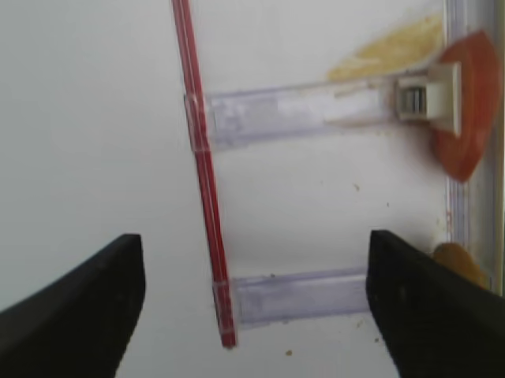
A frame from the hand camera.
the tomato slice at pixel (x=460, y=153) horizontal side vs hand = right
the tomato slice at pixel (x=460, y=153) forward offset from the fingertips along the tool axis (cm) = 9.4
